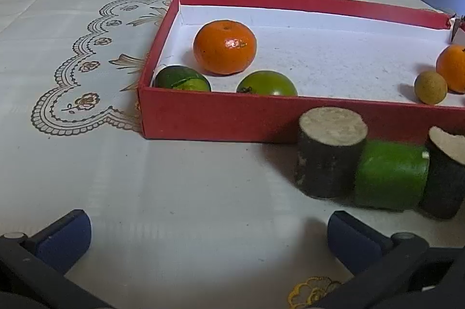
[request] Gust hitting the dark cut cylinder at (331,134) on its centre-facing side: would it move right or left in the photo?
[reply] right
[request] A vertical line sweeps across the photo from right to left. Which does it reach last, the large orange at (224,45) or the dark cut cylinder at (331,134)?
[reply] the large orange
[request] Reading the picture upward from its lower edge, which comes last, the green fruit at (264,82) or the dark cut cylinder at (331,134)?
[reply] the green fruit
